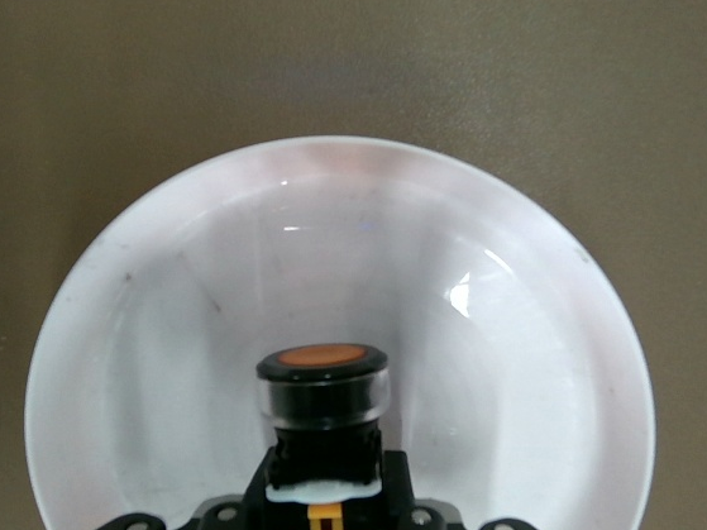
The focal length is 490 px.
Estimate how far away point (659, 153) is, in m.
0.145
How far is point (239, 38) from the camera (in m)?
0.141
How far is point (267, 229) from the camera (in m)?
0.146
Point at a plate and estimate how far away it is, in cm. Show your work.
Pixel: (390, 246)
Edge pixels: (41, 333), (645, 366)
Apparent size = sqrt((645 - 41)^2 + (366 - 333)^2) = 605 px
Physical size ≈ 17.2 cm
Depth = focal length * physical size / apparent size = 490 * 17.2 / 605 = 13.9 cm
